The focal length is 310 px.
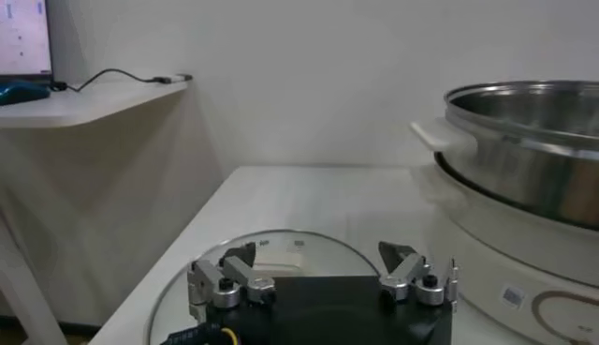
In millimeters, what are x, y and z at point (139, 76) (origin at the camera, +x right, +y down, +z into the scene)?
(-388, -236, 729)

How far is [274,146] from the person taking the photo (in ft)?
2.452

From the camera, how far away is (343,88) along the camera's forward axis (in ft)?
2.192

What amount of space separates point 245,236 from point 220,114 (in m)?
0.358

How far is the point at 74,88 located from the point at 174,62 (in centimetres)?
20.8

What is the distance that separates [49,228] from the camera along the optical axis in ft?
3.174

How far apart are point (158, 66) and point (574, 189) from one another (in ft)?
2.531

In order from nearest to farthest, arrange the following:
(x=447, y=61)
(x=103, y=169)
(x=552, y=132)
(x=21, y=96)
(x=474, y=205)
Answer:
(x=552, y=132), (x=474, y=205), (x=21, y=96), (x=447, y=61), (x=103, y=169)

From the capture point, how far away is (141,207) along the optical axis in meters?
0.878

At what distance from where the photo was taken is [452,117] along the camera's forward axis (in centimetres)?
32.6

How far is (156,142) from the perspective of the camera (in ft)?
2.587

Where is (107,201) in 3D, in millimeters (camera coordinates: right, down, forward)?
(-567, 74, 886)

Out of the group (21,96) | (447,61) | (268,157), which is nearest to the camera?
(21,96)

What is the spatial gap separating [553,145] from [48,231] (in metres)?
1.267

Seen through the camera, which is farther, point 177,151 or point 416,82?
point 177,151

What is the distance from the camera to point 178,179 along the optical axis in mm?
823

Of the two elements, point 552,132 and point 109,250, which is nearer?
point 552,132

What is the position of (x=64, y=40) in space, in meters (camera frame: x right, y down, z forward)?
(-0.567, -0.319, 0.723)

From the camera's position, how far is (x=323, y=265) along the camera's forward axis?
424mm

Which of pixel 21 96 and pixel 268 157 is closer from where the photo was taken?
pixel 21 96

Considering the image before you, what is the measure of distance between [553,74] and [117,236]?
1178 mm

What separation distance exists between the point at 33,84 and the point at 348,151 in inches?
24.39

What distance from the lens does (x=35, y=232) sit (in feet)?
3.242
